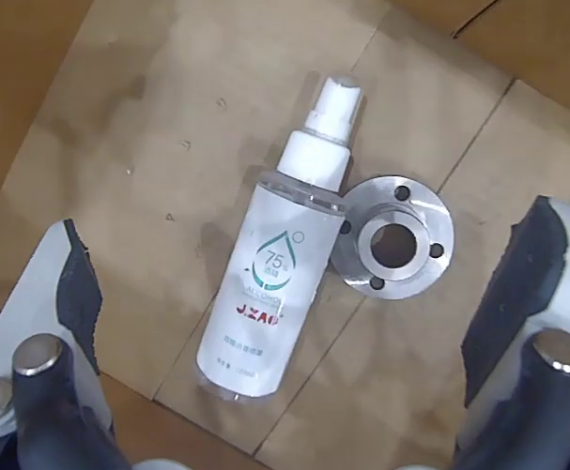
Q: What distance separates the point at (401, 231) from the camera (centimeters)?
A: 19.8
Q: What depth would a depth sensor at the camera report for the point at (323, 185) (centimeters)?
A: 17.6
Q: how far away is the point at (6, 108) from the camera in this shot
In centimeters, please.
A: 18.6
Q: How far away does the point at (338, 283) sit from the point where this was shot (centimeters)?
A: 21.2
